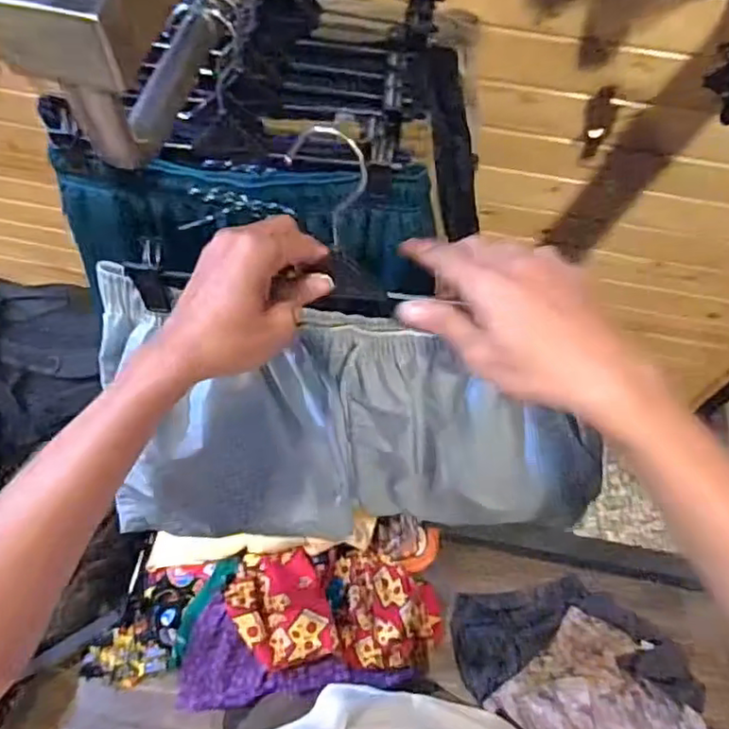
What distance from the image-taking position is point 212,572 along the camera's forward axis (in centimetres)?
122.7

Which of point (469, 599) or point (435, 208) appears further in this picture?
point (469, 599)

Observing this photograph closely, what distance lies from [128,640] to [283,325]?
123.4 centimetres

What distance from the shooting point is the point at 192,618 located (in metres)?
1.23

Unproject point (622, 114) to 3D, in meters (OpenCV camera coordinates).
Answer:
(0.346, -0.335, 0.831)

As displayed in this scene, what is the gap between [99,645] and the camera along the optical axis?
1331 mm

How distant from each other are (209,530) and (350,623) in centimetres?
61.8

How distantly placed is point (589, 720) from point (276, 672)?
0.66m

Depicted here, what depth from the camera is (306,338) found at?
45.3cm

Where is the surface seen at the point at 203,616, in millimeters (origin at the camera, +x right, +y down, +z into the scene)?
(-315, 495, 1214)

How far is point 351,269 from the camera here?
598 millimetres

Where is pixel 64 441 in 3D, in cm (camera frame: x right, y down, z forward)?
(-16.6, 4.3, 34.6)

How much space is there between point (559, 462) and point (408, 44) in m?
0.42

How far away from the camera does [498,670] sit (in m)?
1.33

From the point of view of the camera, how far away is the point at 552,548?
4.711 feet

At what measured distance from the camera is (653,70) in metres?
0.78

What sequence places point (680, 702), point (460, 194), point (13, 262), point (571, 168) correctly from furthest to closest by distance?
point (13, 262) → point (680, 702) → point (571, 168) → point (460, 194)

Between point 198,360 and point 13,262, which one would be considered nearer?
point 198,360

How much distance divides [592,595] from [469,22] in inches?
47.26

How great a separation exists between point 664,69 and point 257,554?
1.04m

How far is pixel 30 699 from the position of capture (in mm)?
1343

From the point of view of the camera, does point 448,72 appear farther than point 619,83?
No

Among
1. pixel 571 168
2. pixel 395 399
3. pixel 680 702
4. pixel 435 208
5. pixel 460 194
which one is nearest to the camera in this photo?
pixel 395 399
